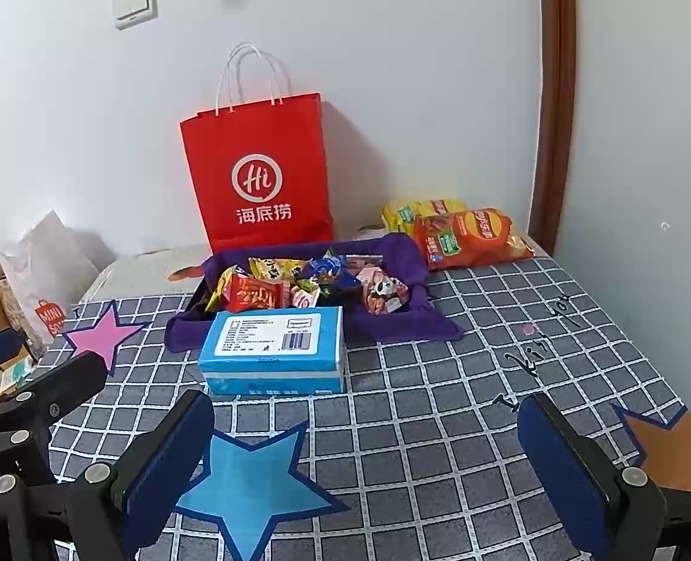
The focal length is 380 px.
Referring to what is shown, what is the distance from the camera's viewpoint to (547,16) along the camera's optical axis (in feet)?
1.744

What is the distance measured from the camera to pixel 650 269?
18.75 inches

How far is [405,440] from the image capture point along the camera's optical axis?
33.8 centimetres

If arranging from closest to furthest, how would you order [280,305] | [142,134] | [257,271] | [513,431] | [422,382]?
[513,431]
[422,382]
[280,305]
[257,271]
[142,134]

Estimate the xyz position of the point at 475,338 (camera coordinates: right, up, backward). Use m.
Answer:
(0.163, -0.073, -0.449)

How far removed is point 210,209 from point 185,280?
13.7 centimetres

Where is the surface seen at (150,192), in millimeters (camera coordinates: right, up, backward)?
(-406, 184, -694)

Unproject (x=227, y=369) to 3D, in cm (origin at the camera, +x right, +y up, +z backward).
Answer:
(-12.8, -9.6, -38.7)

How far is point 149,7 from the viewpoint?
19.08 inches

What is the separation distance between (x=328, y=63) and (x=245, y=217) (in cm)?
31.5

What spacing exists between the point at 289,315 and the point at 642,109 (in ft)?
2.055

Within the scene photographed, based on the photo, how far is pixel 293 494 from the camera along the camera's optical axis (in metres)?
0.297

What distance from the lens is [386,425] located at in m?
0.362

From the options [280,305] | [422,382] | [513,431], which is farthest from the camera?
[280,305]

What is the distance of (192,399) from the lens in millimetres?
101

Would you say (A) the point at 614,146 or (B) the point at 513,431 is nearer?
(B) the point at 513,431

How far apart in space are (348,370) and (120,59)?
2.269 feet

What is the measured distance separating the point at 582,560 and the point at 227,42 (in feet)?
2.783

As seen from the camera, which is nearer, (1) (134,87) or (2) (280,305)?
(2) (280,305)

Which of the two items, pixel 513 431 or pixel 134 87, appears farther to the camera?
pixel 134 87

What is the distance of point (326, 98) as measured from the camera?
635 millimetres

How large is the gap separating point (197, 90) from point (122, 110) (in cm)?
16.4

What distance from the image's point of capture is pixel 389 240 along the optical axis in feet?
2.043
